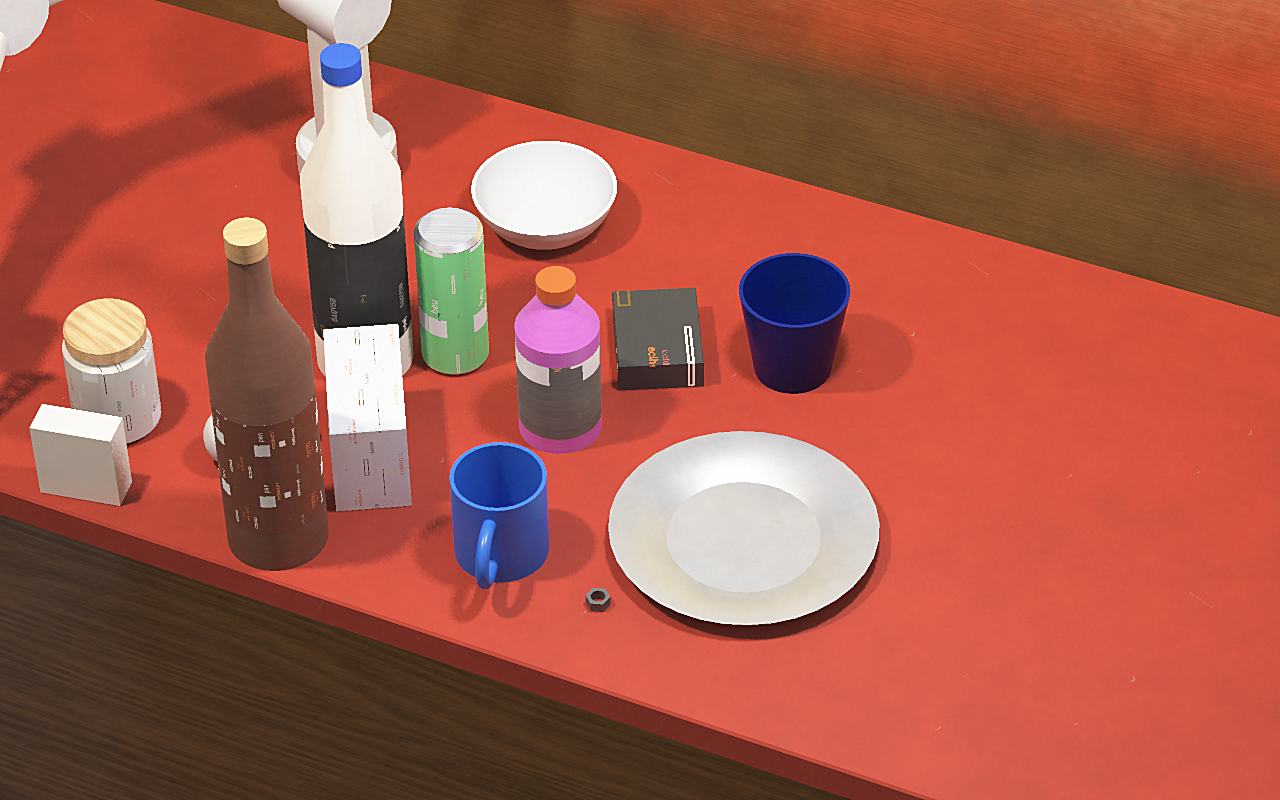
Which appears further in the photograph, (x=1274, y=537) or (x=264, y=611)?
(x=264, y=611)

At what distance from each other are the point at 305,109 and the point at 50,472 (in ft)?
1.604

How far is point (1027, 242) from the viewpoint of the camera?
3120 millimetres

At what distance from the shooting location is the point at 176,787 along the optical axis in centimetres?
367.9

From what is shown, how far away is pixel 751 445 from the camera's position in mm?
2812

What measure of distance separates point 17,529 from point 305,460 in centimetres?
133.4

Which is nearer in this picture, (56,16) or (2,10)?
(2,10)

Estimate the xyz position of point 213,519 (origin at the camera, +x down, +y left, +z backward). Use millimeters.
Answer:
(90, 322, -2779)

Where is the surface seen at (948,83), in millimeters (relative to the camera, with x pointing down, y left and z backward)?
(-261, -255, -3043)

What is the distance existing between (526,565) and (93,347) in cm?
36.8

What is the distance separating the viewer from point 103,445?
9.012ft

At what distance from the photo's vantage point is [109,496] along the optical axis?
2.785 m

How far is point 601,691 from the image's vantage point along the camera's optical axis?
2652 mm

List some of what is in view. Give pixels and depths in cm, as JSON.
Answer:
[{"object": "box", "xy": [367, 417], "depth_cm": 273.9}]

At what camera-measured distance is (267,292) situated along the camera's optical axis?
2587mm

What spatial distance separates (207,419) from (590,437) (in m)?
0.299

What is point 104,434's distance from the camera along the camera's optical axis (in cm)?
274.7

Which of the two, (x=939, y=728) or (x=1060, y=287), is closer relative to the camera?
(x=939, y=728)
